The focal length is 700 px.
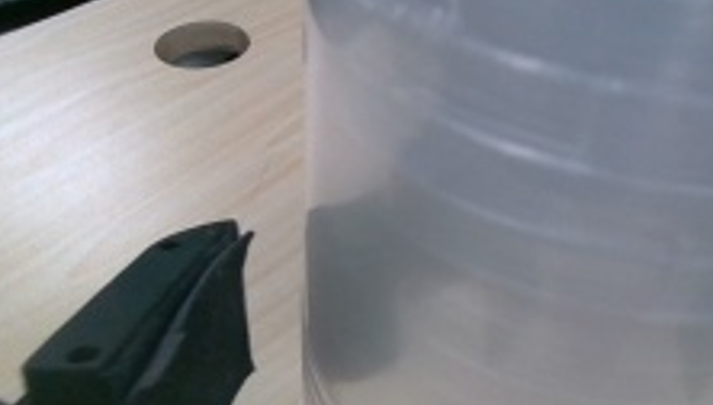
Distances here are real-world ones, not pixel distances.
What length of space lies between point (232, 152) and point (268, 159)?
0.017 metres

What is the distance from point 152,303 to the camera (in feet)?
0.254

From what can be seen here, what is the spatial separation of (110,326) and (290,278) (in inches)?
7.39

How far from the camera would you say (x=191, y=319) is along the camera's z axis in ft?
0.264

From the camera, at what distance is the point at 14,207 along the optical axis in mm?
292

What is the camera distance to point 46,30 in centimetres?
39.6

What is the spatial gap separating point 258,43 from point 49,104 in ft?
0.354

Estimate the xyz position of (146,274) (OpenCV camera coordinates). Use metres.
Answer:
(-0.024, 0.008, 0.084)

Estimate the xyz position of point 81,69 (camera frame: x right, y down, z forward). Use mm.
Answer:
(-137, -67, 367)

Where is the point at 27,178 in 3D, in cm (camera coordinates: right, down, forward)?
(-13.5, -1.0, 30.5)

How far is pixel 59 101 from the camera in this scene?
1.137 ft

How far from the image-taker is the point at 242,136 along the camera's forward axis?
325 millimetres

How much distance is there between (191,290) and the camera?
8.3 cm

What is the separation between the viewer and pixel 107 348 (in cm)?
6.9

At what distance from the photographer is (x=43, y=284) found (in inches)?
10.31
